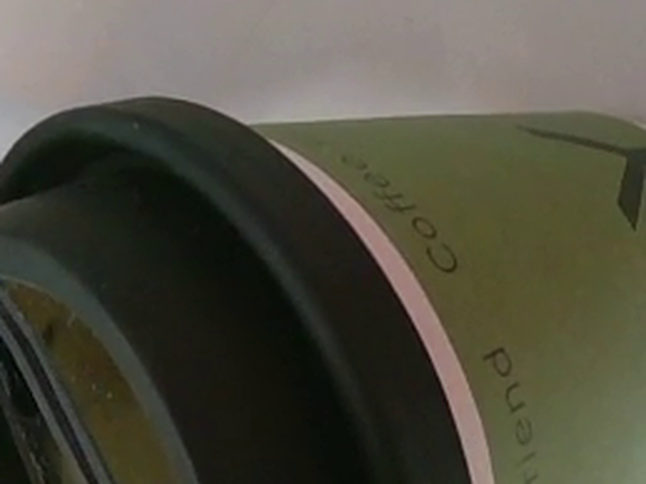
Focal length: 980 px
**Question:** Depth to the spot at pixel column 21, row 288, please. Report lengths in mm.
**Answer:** 96 mm

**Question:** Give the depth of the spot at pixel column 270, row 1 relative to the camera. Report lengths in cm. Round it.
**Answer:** 24 cm

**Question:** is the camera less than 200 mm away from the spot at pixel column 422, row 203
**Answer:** yes

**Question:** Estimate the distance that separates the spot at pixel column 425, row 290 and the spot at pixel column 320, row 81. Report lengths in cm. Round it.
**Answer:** 15 cm

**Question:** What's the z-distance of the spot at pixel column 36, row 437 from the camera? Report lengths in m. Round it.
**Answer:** 0.11 m

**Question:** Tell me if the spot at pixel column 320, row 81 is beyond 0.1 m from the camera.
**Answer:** yes

